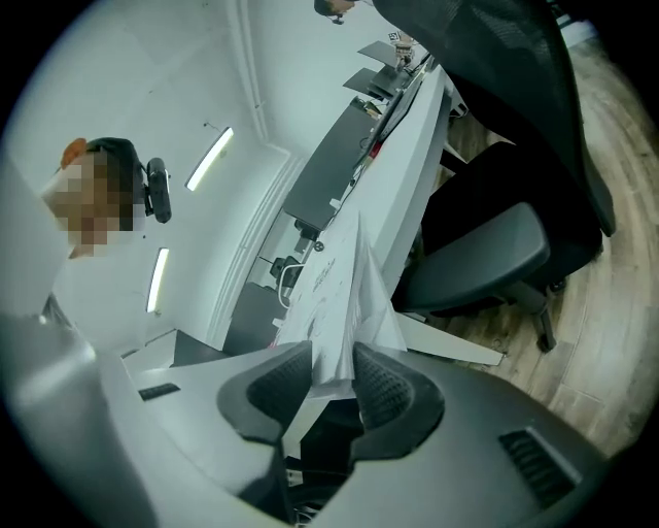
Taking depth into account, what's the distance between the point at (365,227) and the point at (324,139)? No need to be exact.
approx 76 cm
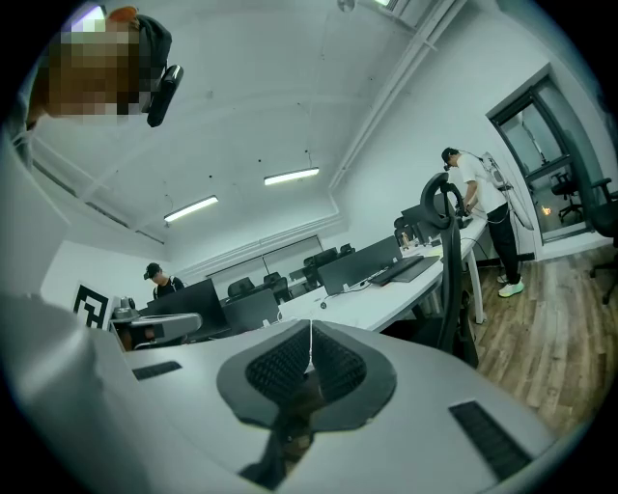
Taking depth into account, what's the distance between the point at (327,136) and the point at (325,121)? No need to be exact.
approx 39 cm
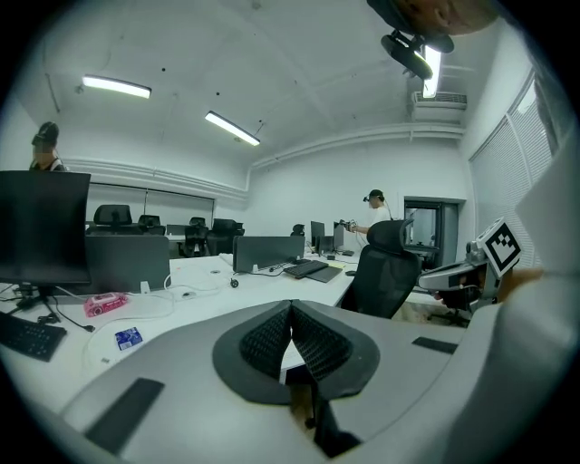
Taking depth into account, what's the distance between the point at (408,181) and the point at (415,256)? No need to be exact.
approx 230 cm
